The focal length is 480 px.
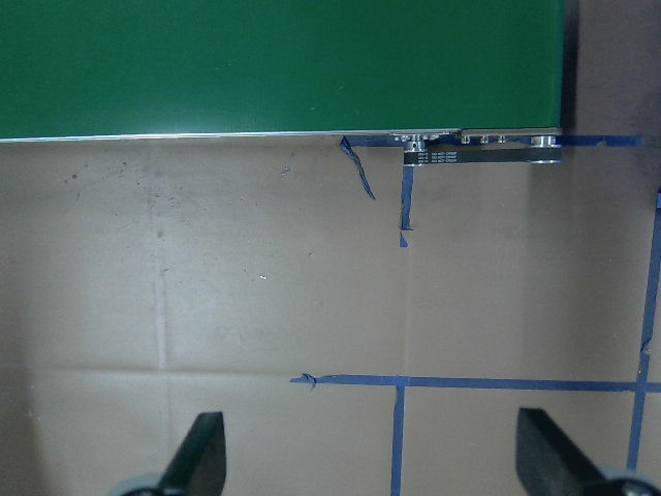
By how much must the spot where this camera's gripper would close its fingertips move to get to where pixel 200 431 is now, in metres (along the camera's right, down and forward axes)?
(-0.048, -0.007, -0.029)

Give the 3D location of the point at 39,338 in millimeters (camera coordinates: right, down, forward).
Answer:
(-310, 96, 507)

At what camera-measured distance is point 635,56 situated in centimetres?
43.3

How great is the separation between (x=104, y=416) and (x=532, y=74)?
20.89 inches

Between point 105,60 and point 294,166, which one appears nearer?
point 105,60

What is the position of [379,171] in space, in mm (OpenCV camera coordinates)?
(45, -74, 462)

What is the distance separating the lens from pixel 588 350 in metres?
0.475

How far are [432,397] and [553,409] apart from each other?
12.2 centimetres

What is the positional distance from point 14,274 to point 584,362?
0.587 m

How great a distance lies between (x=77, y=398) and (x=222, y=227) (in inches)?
9.74

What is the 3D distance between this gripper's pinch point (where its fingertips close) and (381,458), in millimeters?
382

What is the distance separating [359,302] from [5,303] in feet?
1.222

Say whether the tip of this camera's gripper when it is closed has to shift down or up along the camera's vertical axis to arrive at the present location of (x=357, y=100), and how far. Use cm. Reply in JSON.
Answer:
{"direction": "up", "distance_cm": 17.6}

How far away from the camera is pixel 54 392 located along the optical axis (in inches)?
20.29

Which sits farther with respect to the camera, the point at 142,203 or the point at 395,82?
the point at 142,203

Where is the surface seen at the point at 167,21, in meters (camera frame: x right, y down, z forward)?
(-0.133, -0.183, 0.387)

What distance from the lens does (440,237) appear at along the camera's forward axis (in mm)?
467

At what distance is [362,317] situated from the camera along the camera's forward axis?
1.587 ft

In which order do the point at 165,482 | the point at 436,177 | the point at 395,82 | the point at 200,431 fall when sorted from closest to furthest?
the point at 165,482, the point at 200,431, the point at 395,82, the point at 436,177

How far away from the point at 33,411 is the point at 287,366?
0.286 metres

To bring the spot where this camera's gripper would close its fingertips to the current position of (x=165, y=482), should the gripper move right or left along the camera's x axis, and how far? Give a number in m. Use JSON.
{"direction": "left", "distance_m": 0.050}

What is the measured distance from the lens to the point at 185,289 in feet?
1.609

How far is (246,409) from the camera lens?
50.5cm

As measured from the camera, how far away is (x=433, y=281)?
474mm

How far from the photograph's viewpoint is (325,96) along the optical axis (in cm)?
38.7

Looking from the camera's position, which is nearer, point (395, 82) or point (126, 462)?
point (395, 82)

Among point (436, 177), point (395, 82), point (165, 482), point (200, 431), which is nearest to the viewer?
point (165, 482)
